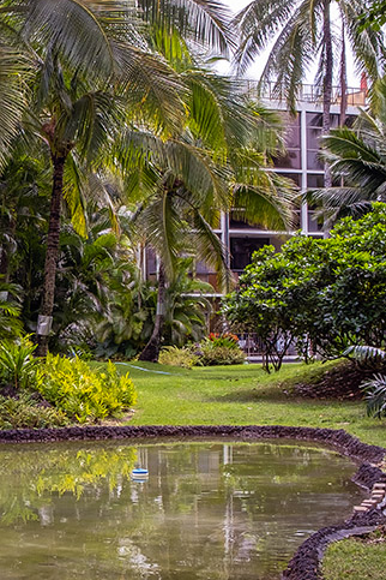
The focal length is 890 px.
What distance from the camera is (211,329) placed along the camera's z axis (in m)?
37.6

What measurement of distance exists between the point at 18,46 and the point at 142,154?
16.7 feet

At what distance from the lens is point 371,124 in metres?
24.6

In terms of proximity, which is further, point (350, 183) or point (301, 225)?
point (301, 225)

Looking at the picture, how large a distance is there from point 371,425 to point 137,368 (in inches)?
454

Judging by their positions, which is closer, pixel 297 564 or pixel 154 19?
pixel 297 564

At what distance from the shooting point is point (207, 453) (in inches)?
469

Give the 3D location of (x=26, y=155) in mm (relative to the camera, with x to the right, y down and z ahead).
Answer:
(-3656, -2957, 19604)

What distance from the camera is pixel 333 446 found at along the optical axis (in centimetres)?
1207

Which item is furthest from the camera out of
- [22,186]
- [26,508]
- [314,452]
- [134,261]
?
[134,261]

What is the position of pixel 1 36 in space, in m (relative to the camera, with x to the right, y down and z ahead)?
(-2.62, -3.47, 12.19)

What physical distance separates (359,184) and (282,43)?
4.74 meters

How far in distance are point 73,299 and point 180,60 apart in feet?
33.2

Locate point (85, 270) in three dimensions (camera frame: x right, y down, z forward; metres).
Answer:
(-2.85, -0.51, 23.67)

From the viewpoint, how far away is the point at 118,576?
19.7 ft

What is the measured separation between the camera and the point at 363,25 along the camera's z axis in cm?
508

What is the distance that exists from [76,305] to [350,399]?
1014 cm

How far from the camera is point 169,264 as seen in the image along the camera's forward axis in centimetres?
2150

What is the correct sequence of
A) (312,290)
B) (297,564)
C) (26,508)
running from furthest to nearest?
1. (312,290)
2. (26,508)
3. (297,564)

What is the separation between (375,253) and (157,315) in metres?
11.0

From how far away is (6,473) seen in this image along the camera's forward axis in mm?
10349

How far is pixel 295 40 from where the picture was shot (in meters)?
24.3

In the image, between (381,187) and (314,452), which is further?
(381,187)
